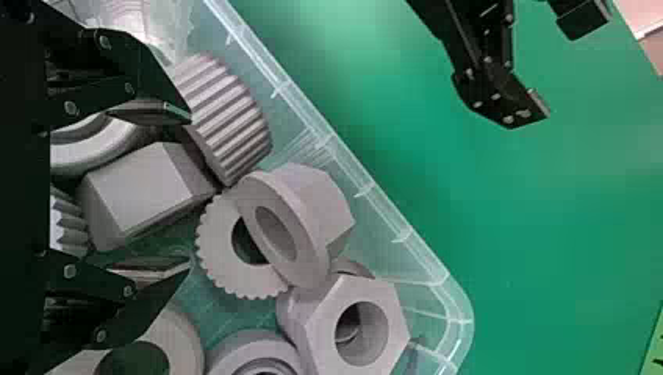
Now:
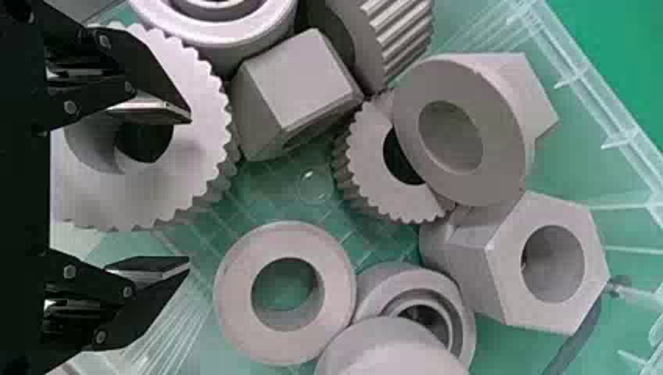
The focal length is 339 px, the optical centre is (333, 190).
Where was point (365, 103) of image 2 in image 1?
[215, 197]
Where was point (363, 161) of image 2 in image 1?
[212, 247]
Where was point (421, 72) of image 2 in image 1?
[249, 183]
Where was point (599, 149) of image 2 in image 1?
[391, 242]
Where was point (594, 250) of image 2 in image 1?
[397, 319]
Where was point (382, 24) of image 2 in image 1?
[216, 143]
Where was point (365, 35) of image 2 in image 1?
[205, 148]
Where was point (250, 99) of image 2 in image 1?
[95, 203]
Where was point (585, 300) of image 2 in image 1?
[389, 360]
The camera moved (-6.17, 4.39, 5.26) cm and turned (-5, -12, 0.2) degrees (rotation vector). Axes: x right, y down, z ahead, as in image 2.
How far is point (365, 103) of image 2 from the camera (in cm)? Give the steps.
Same point in image 1: (215, 197)
Lens distortion: small
Without the rotation = (215, 197) rotated by (5, 12, -0.2) degrees = (290, 168)
Parallax in x = 290 - 365 = -75 px
Pixels from centre = 290 - 333 = -43 px
Depth = (focal length × move right - pixels from centre × move ahead) / parallax = (339 × (-6.17) - (-43) × 5.26) / (-75) = (-2091.63 - (-226.18)) / (-75) = -1865.45 / (-75) = 24.9 cm
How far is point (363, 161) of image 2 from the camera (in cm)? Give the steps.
Same point in image 1: (212, 247)
Lens distortion: small
Without the rotation = (212, 247) rotated by (5, 12, -0.2) degrees = (289, 215)
Parallax in x = 289 - 363 = -74 px
Pixels from centre = 289 - 333 = -44 px
Depth = (focal length × move right - pixels from centre × move ahead) / parallax = (339 × (-6.17) - (-44) × 5.26) / (-74) = (-2091.63 - (-231.44)) / (-74) = -1860.19 / (-74) = 25.1 cm
